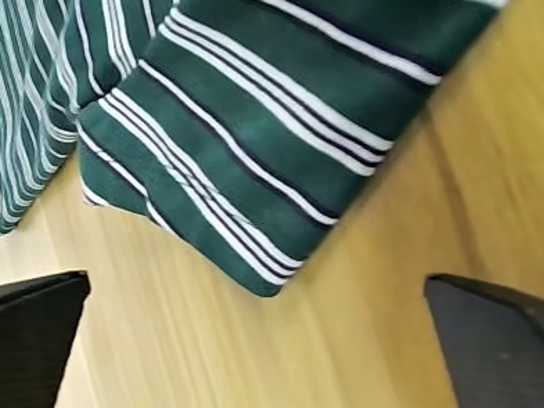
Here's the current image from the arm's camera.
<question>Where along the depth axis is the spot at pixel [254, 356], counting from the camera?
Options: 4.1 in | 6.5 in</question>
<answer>6.5 in</answer>
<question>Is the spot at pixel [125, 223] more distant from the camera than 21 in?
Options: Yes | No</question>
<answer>No</answer>
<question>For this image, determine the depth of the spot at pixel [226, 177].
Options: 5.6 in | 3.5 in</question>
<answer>5.6 in</answer>
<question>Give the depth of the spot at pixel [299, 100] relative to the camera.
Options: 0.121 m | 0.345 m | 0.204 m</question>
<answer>0.121 m</answer>
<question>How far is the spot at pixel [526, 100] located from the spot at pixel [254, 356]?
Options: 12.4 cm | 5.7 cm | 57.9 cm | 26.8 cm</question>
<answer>12.4 cm</answer>
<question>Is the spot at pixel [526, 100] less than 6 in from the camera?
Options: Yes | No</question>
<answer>Yes</answer>
